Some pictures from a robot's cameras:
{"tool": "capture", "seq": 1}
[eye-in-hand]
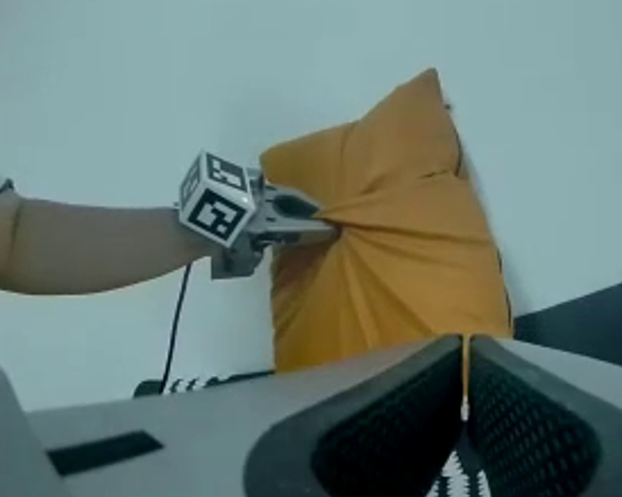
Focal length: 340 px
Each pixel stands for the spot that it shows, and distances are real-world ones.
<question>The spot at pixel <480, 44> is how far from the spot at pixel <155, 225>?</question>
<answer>59.3 cm.</answer>
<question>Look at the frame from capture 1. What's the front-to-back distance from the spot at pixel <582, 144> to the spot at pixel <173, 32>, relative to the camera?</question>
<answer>29.5 cm.</answer>
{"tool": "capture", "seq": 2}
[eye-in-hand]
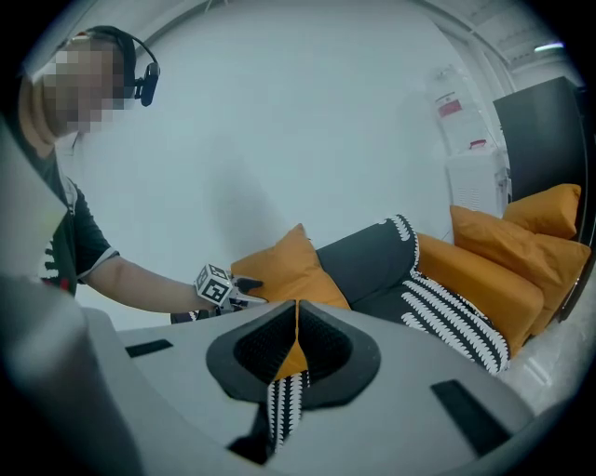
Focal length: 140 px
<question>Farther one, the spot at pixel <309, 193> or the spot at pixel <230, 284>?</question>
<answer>The spot at pixel <309, 193>.</answer>
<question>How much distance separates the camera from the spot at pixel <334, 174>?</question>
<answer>59.5 cm.</answer>
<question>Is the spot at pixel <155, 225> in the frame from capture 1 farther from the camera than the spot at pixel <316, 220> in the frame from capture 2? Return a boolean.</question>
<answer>False</answer>
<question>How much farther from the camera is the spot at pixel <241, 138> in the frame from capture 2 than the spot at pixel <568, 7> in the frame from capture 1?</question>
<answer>14.2 cm.</answer>
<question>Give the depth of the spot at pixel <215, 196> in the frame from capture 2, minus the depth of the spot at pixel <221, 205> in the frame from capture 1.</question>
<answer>20.1 cm.</answer>
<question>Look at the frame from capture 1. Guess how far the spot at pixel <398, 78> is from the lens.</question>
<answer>58.9 cm.</answer>
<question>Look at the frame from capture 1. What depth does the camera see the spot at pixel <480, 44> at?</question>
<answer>50.4 cm.</answer>
